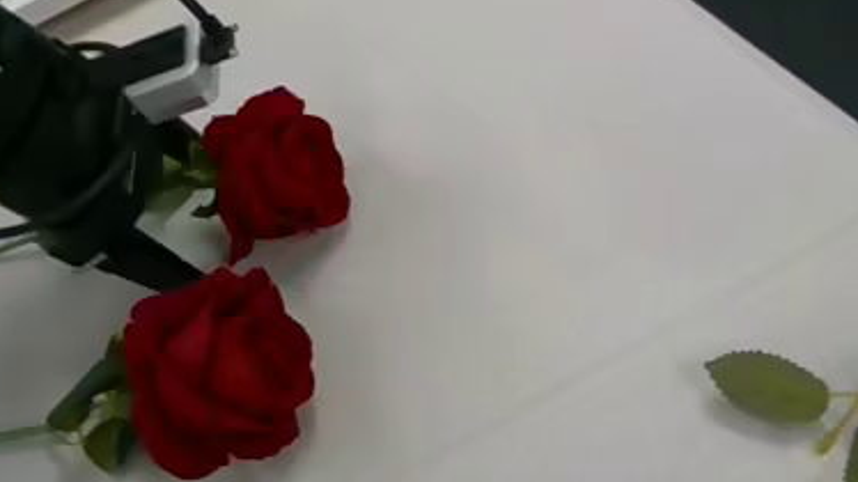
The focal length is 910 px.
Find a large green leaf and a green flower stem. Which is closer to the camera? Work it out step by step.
Large green leaf: pixel (767, 386), depth ≈ 36.6 cm
Green flower stem: pixel (17, 432), depth ≈ 48.8 cm
Depths: 36.6 < 48.8
Answer: large green leaf
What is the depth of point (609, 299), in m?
0.431
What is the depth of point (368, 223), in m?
0.506
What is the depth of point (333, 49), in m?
0.614
